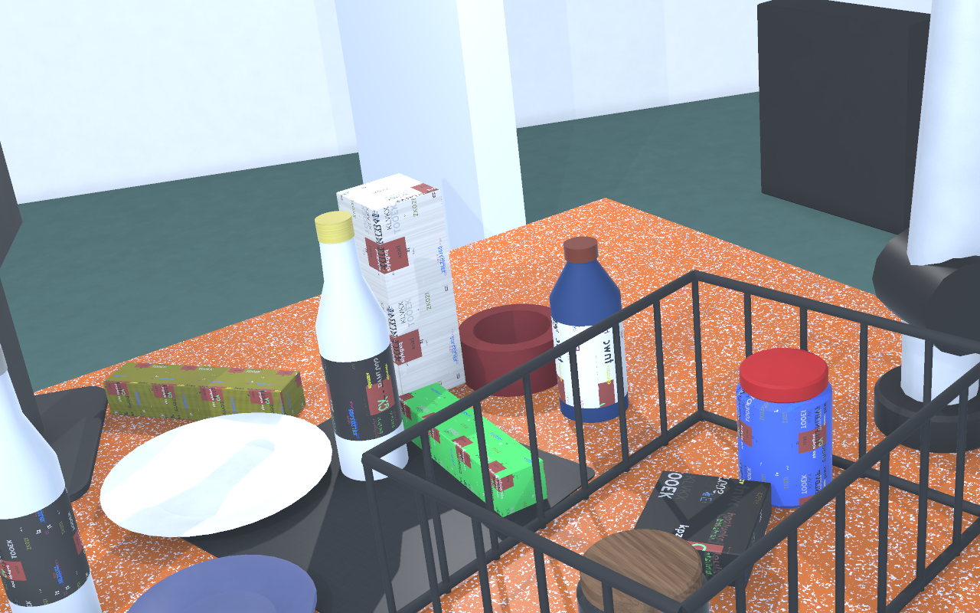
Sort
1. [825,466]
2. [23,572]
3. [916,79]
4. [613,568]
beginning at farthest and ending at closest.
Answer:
1. [916,79]
2. [825,466]
3. [23,572]
4. [613,568]

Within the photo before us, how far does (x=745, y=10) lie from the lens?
4302 mm

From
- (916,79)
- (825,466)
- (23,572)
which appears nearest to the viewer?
(23,572)

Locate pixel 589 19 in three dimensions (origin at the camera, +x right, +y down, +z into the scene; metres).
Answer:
(0.329, -0.952, 4.230)

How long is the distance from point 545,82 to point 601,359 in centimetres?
326.7

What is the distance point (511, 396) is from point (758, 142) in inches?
113.58

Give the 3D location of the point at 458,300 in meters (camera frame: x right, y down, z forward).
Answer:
(-0.035, -0.006, 1.430)

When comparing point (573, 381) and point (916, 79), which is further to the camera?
point (916, 79)

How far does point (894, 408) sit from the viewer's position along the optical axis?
105.1 cm

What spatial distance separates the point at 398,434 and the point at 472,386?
0.362 m

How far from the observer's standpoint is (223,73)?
411.0 cm

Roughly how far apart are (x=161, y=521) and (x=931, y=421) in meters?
0.635

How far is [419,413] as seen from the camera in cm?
112.0

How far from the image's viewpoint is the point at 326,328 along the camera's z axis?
3.432 feet

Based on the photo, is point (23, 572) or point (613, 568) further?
point (23, 572)

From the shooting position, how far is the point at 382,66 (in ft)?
9.680

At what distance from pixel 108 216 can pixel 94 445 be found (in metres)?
2.904

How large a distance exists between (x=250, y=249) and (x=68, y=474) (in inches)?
95.92

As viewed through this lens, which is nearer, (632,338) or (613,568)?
(613,568)

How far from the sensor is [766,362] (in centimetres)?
98.3

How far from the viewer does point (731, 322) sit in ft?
4.276

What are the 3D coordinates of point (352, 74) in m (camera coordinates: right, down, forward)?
(-0.334, -0.563, 3.099)

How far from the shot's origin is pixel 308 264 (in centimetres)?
339.2
